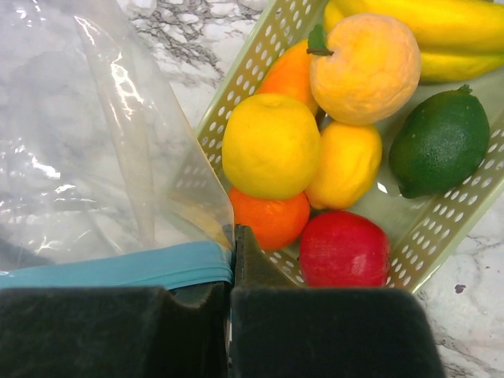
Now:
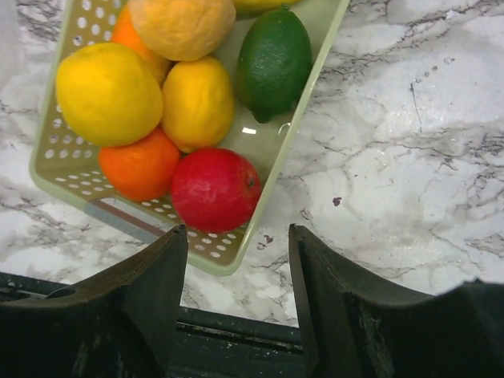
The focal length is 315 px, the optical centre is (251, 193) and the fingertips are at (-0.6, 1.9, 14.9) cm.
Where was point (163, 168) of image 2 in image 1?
[297, 225]
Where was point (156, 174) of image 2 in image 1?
[290, 230]
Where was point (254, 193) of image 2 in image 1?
[387, 269]
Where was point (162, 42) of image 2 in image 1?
[344, 107]
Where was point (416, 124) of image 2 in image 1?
out of view
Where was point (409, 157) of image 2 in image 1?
out of view
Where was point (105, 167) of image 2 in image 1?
[241, 212]
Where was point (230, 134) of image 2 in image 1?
[363, 197]
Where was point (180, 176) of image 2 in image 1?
[320, 240]
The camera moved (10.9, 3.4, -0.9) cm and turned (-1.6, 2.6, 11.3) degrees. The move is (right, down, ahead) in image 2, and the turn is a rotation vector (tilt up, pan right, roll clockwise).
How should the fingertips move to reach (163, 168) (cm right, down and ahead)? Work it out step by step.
Match in image 1: (297, 225)
Lens distortion: small
With the camera's turn undone = (297, 225) rotated by (1.6, -2.6, -11.3) degrees = (287, 208)
Disparity in x = 287 − 163 = 124 px
Pixels from centre = 287 − 251 = 36 px
Depth = (focal length × move right − pixels from centre × move ahead) ÷ disparity = (315 × 10.9 − 36 × (-0.9)) ÷ 124 = (3433.5 − (-32.4)) ÷ 124 = 3465.9 ÷ 124 = 28.0 cm
Right of the camera = (x − centre x) × depth ÷ focal length = (163 − 251) × 28.0 ÷ 315 = -7.8 cm
Down from the camera = (y − centre y) × depth ÷ focal length = (168 − 193) × 28.0 ÷ 315 = -2.2 cm
Offset = (right, down, depth) − fingertips = (-7.8, -2.2, 28.0) − (-0.6, 1.9, 14.9) = (-7.2, -4.1, 13.1) cm
Would the fingertips close on that exact spot? no
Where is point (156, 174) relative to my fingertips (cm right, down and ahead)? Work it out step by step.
Match in image 1: (290, 230)
Lens distortion: small
With the camera's turn undone = (290, 230) rotated by (1.6, -2.6, -11.3) degrees = (281, 214)
Disparity in x = 281 − 156 = 125 px
Pixels from centre = 281 − 251 = 30 px
Depth = (focal length × move right − pixels from centre × move ahead) ÷ disparity = (315 × 10.9 − 30 × (-0.9)) ÷ 125 = (3433.5 − (-27)) ÷ 125 = 3460.5 ÷ 125 = 27.7 cm
Right of the camera = (x − centre x) × depth ÷ focal length = (156 − 251) × 27.7 ÷ 315 = -8.4 cm
Down from the camera = (y − centre y) × depth ÷ focal length = (174 − 193) × 27.7 ÷ 315 = -1.7 cm
Offset = (right, down, depth) − fingertips = (-8.4, -1.7, 27.7) − (-0.6, 1.9, 14.9) = (-7.8, -3.6, 12.8) cm
Would the fingertips close on that exact spot? no
